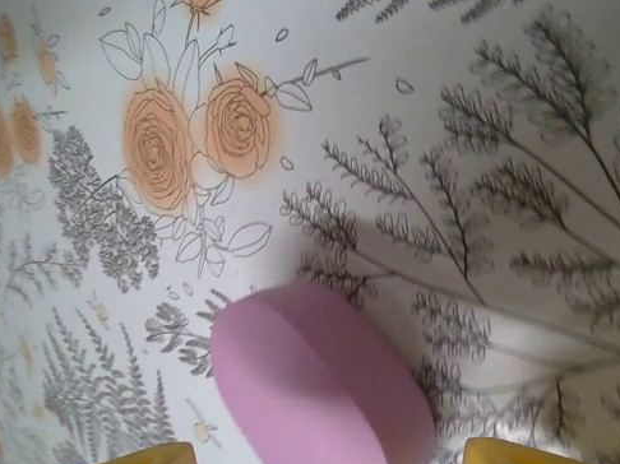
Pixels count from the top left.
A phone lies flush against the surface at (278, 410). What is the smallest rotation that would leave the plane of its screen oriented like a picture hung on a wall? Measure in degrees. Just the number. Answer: 87
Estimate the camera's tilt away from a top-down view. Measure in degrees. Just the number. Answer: 43
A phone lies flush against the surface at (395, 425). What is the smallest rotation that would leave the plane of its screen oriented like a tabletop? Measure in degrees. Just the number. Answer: 85
